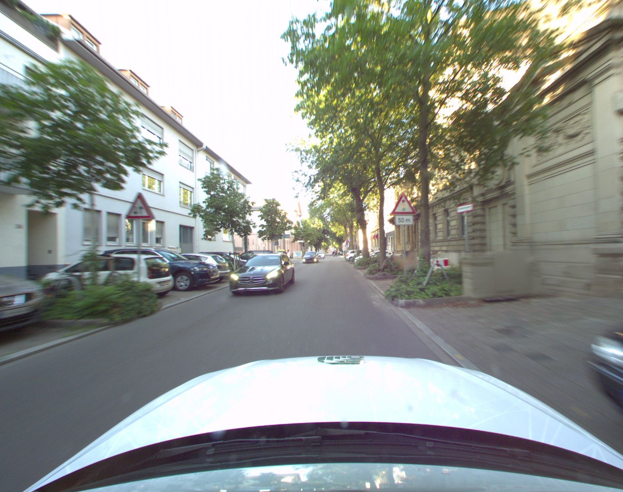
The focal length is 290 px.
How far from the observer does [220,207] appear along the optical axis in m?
17.5

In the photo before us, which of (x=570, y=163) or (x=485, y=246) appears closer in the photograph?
(x=570, y=163)

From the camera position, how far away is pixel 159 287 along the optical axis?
9.81 meters

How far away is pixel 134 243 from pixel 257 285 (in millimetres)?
11745

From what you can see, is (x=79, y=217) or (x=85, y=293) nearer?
(x=85, y=293)

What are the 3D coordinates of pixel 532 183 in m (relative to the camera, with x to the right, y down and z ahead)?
(8.99, -2.50, 10.92)

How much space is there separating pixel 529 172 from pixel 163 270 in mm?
14373

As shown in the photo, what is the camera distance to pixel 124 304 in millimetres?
7269

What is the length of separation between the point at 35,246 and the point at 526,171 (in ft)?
68.1

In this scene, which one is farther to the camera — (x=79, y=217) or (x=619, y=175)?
(x=79, y=217)

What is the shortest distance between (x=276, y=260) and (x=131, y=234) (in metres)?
10.7

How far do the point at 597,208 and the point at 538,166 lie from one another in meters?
3.31

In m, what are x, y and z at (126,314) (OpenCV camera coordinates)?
(-4.24, 1.57, 7.14)

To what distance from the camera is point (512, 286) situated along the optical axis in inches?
282

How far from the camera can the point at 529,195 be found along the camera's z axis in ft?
36.4

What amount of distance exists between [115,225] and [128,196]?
188cm

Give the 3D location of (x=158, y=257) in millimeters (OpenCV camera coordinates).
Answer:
(-5026, 381, 10179)

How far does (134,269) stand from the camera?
944 cm

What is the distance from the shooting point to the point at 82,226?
1442cm

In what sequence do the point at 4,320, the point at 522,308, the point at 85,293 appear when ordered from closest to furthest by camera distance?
the point at 4,320 < the point at 522,308 < the point at 85,293

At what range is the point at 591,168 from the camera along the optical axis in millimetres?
8285

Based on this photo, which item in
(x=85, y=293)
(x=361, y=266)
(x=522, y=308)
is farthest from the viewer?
(x=361, y=266)

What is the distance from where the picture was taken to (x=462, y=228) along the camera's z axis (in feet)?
59.5
